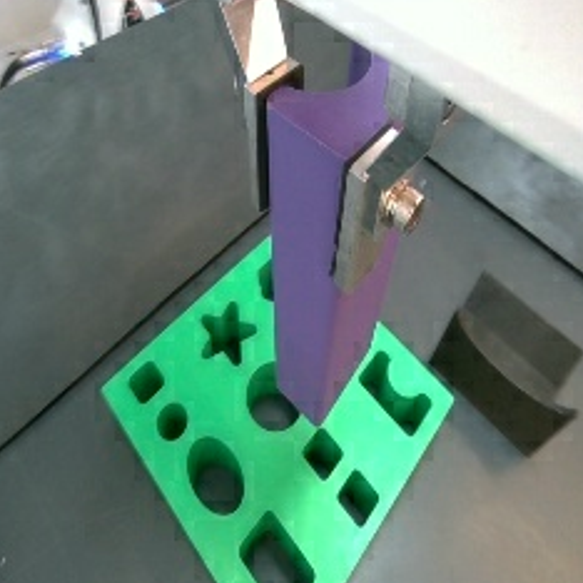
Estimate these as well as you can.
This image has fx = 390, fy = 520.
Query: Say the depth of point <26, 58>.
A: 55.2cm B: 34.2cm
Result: A
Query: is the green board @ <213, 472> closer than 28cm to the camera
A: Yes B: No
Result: B
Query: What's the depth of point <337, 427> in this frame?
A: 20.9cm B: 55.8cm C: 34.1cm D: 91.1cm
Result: C
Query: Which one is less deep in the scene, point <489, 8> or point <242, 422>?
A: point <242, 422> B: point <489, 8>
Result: B
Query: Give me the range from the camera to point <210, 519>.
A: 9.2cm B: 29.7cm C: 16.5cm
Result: B
